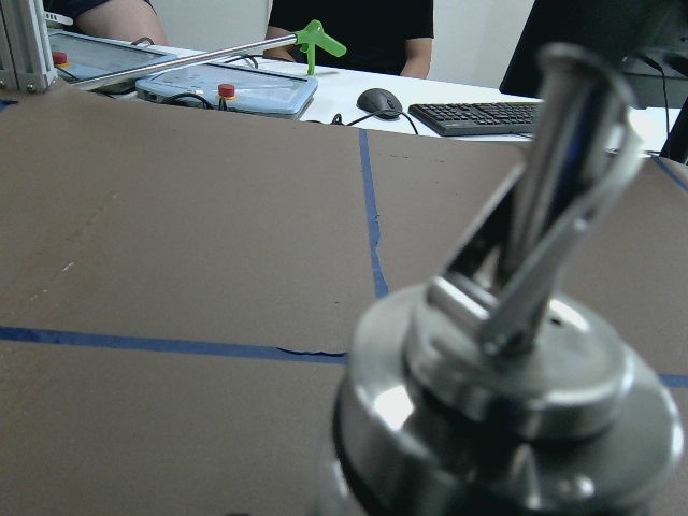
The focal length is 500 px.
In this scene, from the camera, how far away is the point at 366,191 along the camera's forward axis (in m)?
0.493

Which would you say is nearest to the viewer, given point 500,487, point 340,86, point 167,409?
point 500,487

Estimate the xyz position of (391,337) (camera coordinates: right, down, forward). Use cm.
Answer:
(1.6, 2.7, 16.9)

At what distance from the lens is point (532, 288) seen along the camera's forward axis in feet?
0.485

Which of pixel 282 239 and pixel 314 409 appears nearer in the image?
pixel 314 409

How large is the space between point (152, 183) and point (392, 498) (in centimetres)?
38.0

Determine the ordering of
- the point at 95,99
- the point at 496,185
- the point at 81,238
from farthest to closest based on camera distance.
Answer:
1. the point at 95,99
2. the point at 496,185
3. the point at 81,238

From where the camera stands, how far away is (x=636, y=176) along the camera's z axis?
0.628 metres

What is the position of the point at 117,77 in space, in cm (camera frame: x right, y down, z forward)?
(-39.7, -31.2, 86.6)

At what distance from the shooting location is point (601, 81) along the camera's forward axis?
12.4 cm

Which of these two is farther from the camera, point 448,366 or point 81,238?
point 81,238

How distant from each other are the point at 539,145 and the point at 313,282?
0.794 ft

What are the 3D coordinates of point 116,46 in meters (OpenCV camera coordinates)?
(-0.483, -0.443, 1.049)

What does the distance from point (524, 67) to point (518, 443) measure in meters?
0.680

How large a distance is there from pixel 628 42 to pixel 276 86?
0.597 metres

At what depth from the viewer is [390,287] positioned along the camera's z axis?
1.211ft

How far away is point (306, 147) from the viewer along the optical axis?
0.559 metres

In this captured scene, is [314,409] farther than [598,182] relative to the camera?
Yes

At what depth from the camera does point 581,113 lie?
129mm

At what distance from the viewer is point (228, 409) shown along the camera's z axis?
26.3 centimetres

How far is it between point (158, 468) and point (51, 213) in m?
0.249

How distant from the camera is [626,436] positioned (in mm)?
147

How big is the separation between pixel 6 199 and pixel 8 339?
16.7cm
